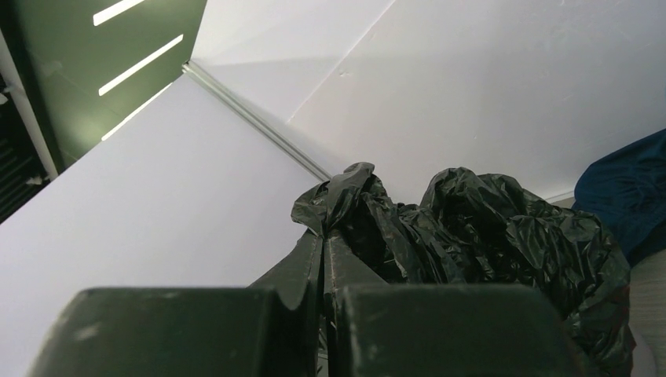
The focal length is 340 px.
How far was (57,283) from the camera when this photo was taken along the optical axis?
710 mm

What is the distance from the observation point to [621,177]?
638mm

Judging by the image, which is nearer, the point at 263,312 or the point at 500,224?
the point at 263,312

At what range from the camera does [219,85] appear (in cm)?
101.9

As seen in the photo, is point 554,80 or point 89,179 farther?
point 89,179

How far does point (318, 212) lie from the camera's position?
14.5 centimetres

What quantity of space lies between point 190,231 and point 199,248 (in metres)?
0.050

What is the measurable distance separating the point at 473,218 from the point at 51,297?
859mm

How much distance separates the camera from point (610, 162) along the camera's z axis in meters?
0.673

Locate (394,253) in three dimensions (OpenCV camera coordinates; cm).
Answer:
(2.8, 2.6, 14.4)

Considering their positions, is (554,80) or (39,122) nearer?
(554,80)

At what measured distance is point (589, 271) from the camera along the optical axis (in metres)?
0.152

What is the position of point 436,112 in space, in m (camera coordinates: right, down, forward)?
(0.252, -0.188, 0.793)

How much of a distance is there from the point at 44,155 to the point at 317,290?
318.4cm

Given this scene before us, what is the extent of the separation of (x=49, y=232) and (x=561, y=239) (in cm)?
91.8

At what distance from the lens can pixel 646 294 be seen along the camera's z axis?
1.735 ft

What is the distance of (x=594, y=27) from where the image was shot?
21.52 inches

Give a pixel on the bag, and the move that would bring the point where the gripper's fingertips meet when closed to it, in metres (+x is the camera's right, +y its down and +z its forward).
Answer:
(487, 228), offset (0.083, 0.000, 0.022)
